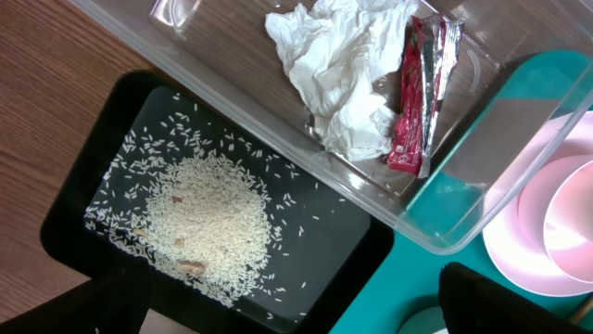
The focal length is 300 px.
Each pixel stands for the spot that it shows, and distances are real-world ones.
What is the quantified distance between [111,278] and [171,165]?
8.83 inches

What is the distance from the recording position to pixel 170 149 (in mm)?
283

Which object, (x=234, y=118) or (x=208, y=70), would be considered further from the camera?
(x=208, y=70)

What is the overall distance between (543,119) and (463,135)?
73 millimetres

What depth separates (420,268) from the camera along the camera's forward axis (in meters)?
0.317

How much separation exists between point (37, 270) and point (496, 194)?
42.7cm

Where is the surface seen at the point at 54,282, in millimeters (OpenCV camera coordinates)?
(-253, 119, 308)

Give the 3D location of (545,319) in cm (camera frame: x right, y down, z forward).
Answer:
(5.0, 3.1, 6.0)

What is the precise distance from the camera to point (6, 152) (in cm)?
28.1

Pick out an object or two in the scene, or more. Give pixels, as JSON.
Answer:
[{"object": "clear plastic tub", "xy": [232, 102]}]

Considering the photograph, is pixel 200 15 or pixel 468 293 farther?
pixel 200 15

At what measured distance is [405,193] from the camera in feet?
0.977

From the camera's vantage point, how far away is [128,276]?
0.082 metres

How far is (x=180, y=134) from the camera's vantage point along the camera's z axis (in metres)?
0.281

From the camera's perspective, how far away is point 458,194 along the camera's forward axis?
0.244 metres

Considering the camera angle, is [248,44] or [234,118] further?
[248,44]

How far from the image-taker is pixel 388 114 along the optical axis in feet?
0.880

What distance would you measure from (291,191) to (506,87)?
22.0 centimetres
